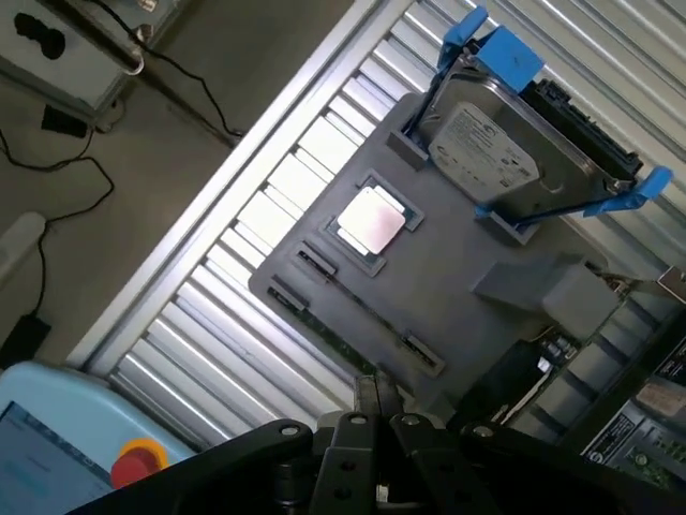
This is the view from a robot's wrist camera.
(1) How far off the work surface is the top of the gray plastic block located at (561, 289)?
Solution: 14.7 centimeters
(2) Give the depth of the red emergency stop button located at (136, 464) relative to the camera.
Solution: 29.3 centimeters
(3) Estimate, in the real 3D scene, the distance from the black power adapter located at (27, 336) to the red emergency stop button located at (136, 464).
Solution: 121.8 centimeters
